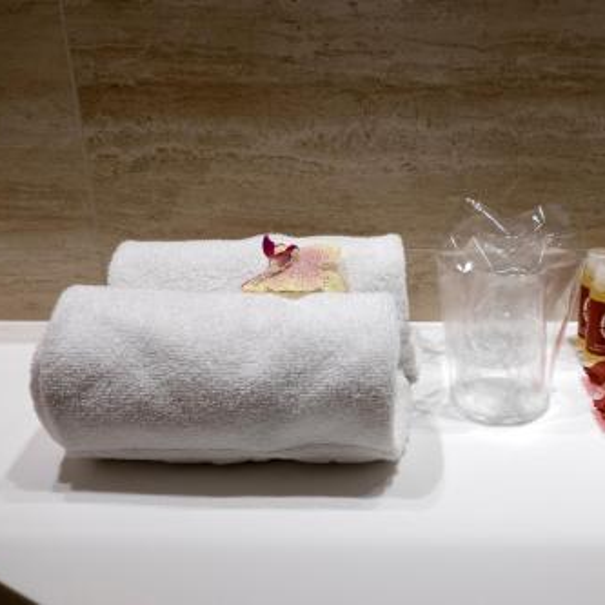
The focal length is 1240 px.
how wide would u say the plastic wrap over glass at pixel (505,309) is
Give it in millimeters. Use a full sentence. The breadth of the plastic wrap over glass at pixel (505,309) is about 85 mm.
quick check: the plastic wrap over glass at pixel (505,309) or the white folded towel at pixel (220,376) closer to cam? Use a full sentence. Between the plastic wrap over glass at pixel (505,309) and the white folded towel at pixel (220,376), the one more in the foreground is the white folded towel.
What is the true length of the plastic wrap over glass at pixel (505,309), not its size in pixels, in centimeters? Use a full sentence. The real-world length of the plastic wrap over glass at pixel (505,309) comes to approximately 14.0 cm.
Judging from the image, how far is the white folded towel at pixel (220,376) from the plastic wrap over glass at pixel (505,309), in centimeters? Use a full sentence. A string stretched from the white folded towel at pixel (220,376) to the plastic wrap over glass at pixel (505,309) would measure 22.3 cm.
